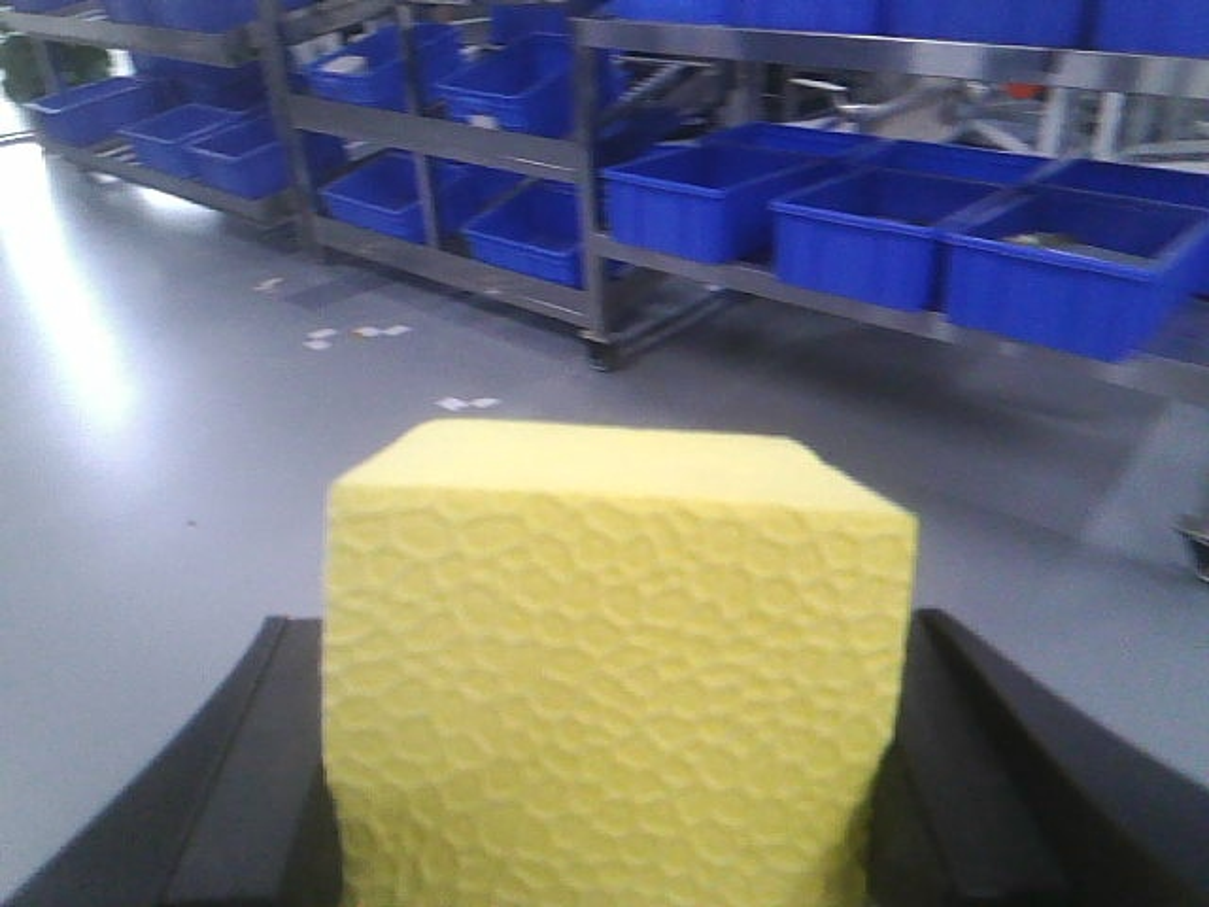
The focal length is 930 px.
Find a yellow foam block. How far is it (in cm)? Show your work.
Pixel: (614, 643)
Edge pixels: (323, 664), (900, 664)
Size in the image = 900 - 323 = 577 px
Real size: about 5.5 cm
Depth = focal length * real size / size in the image = 930 * 5.5 / 577 = 8.9 cm
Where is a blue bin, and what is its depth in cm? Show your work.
Pixel: (1068, 301)
Edge pixels: (950, 255), (1191, 290)
Size in the image = sqrt((1191 - 950)^2 + (290 - 255)^2) = 244 px
Real size: about 40.1 cm
Depth = focal length * real size / size in the image = 930 * 40.1 / 244 = 152.8 cm
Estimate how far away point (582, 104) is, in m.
2.246
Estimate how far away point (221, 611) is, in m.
1.729
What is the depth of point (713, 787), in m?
0.093
